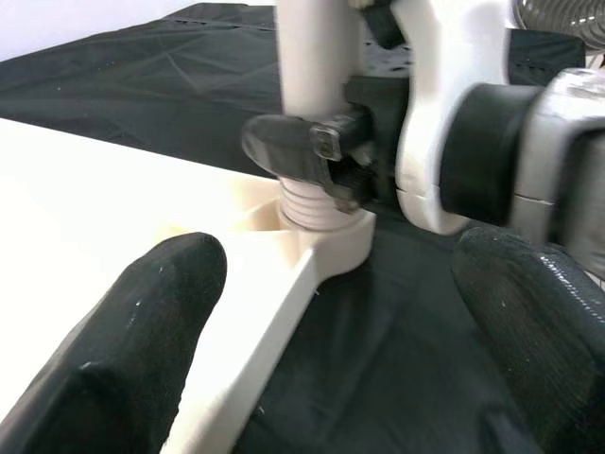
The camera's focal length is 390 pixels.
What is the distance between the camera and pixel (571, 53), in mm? 434 millimeters.
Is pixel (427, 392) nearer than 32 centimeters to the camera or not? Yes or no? Yes.
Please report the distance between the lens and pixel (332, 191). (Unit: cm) 14 centimeters.
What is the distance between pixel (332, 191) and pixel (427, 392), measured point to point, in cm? 10 centimeters.
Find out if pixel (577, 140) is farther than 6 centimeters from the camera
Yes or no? Yes.
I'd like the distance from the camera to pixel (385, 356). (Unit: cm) 18 centimeters.
